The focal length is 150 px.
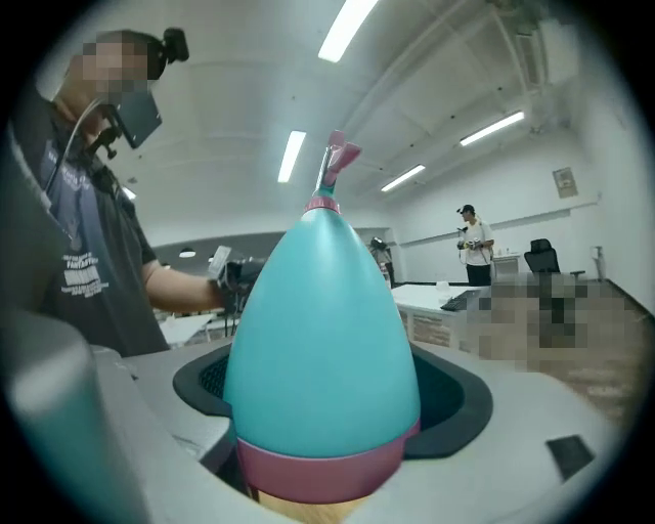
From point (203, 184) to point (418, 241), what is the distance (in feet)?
26.638

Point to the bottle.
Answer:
(322, 329)

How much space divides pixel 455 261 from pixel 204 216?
8469mm

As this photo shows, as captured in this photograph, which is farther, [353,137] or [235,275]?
[353,137]

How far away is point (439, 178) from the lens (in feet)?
14.475

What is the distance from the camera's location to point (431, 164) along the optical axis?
160.28 inches

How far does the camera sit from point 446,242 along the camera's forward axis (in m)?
4.824

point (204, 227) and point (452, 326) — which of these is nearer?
point (452, 326)

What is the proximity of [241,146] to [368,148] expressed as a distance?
11.339 feet

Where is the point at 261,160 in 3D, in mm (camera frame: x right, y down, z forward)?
(-1858, -2944, 3856)

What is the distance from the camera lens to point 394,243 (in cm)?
680.7

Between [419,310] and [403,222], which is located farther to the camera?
[403,222]

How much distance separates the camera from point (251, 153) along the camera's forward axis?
11.491ft

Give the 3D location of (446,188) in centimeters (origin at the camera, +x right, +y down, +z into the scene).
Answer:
(419.3, -251.0, 427.0)

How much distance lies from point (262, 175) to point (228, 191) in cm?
120.6

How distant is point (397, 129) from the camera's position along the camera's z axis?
2.940 meters

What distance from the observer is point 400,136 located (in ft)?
10.412

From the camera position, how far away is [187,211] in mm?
3665
